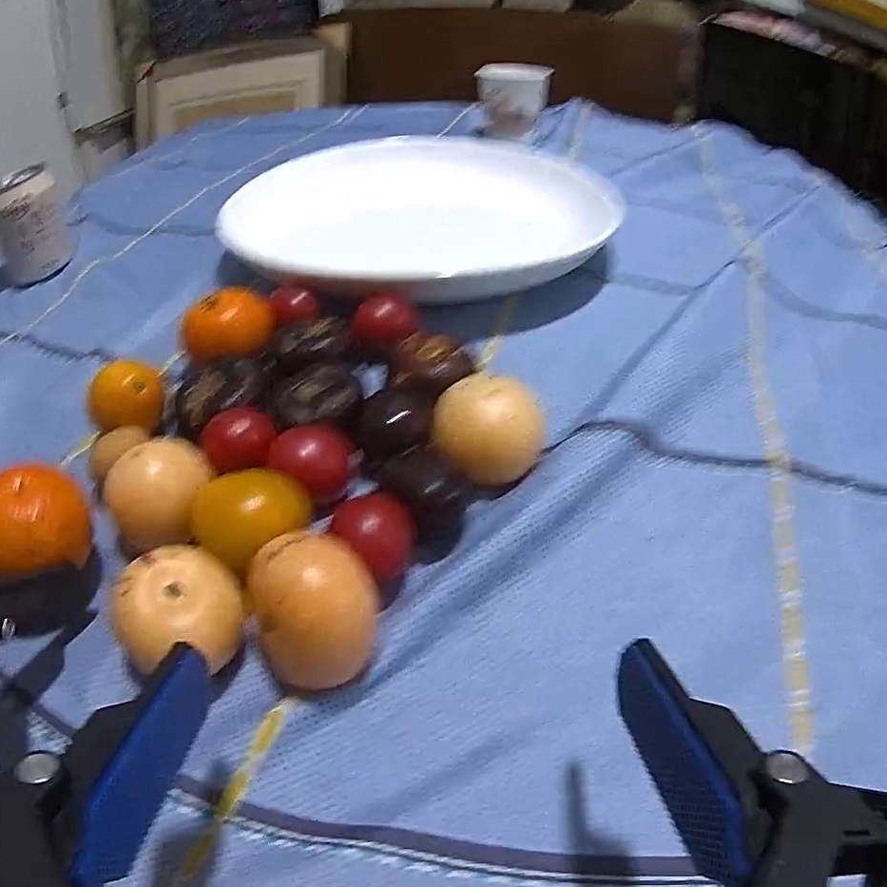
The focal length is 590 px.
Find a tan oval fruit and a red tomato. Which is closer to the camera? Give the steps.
Tan oval fruit: at (314, 596), depth ≈ 14.5 cm
Red tomato: at (372, 523), depth ≈ 17.7 cm
Comparison: 14.5 < 17.7
Closer to the camera: tan oval fruit
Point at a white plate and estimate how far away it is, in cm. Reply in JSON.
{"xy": [424, 218], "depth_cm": 37.7}
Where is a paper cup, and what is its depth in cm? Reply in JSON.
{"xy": [514, 89], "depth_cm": 48.7}
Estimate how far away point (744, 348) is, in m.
0.274
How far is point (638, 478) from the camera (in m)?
0.217
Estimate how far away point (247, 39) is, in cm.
124.5
